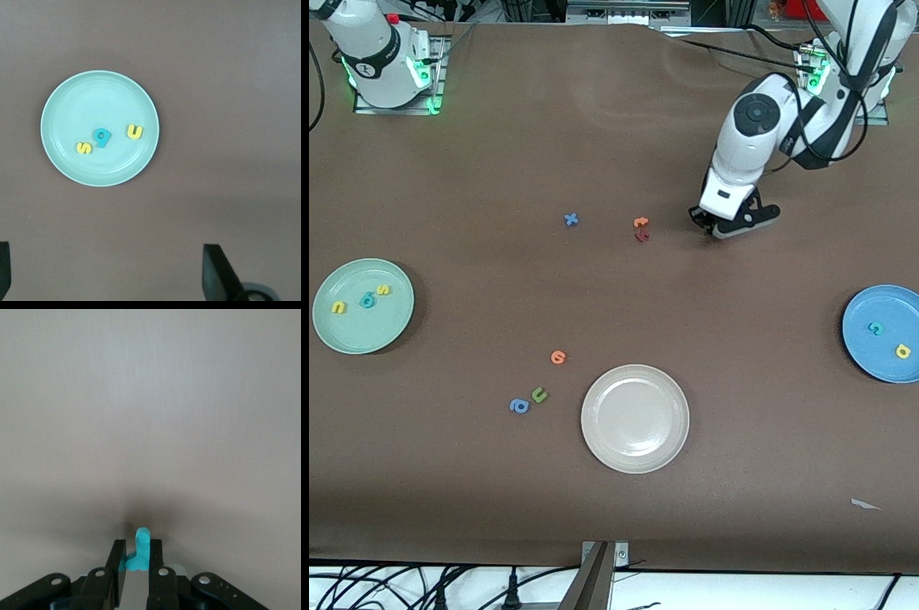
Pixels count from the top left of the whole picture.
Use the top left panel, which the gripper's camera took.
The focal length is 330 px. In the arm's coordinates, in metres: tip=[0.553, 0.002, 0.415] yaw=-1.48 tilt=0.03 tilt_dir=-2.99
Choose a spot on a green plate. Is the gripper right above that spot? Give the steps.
Green plate: pixel (60, 106)
Where the gripper would land: (121, 131)
Error right in the image: about -0.103 m
Error up in the image: about 0.045 m
Image right, in the arm's axes = (cos(yaw), sin(yaw)) = (cos(-1.48), sin(-1.48)) = (0.091, -0.996)
Image up, in the arm's axes = (-sin(yaw), cos(yaw)) = (0.996, 0.091)
Move = error right * image right + error up * image up = -0.103 * (0.091, -0.996) + 0.045 * (0.996, 0.091) = (0.035, 0.107) m
New position = tip + move = (0.553, 0.002) + (0.035, 0.107) = (0.588, 0.109) m
Length of the move = sqrt(0.035^2 + 0.107^2) = 0.113 m
Lined up (within 0.02 m)? 0.113 >= 0.02, so no
